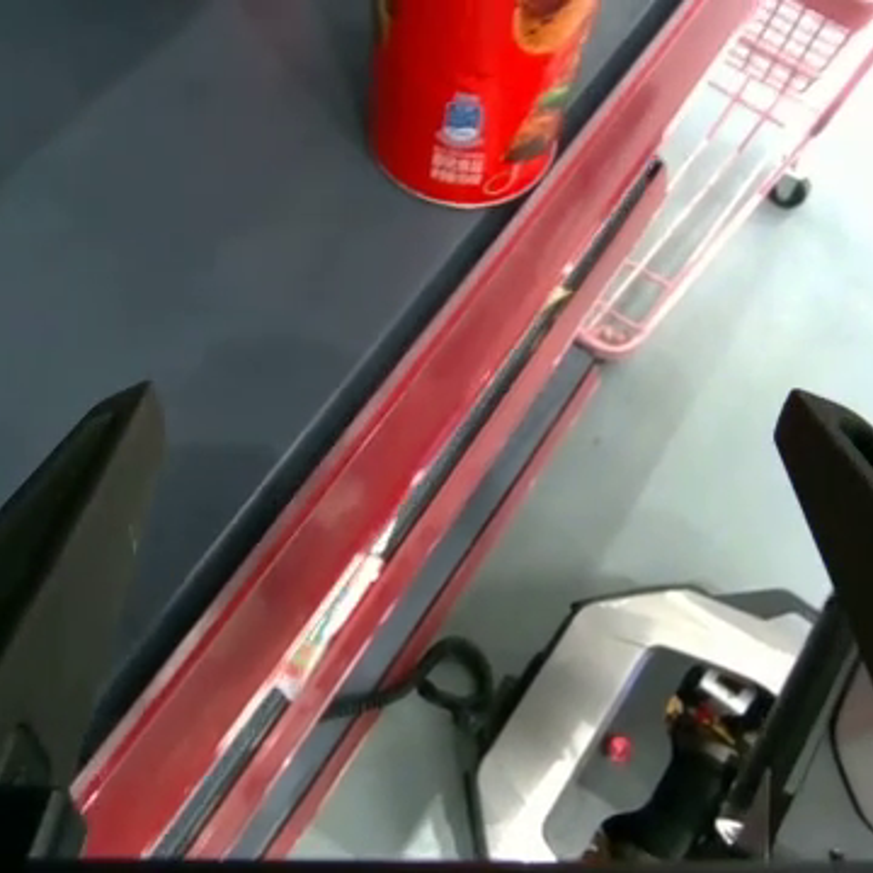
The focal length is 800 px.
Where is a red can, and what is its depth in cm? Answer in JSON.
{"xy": [474, 56], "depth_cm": 21.6}
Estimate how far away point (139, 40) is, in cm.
29.5
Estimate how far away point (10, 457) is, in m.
0.233
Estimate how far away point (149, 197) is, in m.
0.269
